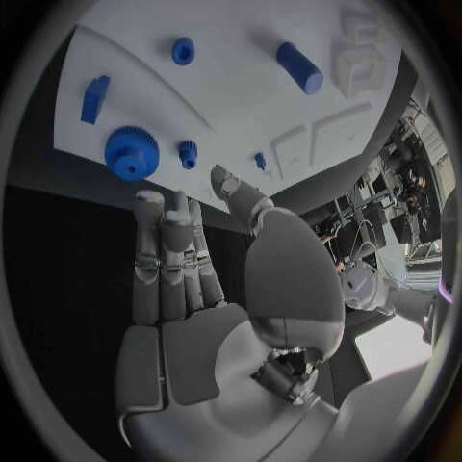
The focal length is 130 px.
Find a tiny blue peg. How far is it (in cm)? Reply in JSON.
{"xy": [261, 160], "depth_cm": 17.3}
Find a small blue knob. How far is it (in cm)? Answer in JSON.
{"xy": [188, 153], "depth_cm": 12.3}
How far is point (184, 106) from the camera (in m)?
0.09
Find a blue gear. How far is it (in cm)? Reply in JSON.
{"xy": [131, 153], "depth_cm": 9.6}
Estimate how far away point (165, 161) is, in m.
0.14
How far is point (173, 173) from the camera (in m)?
0.17
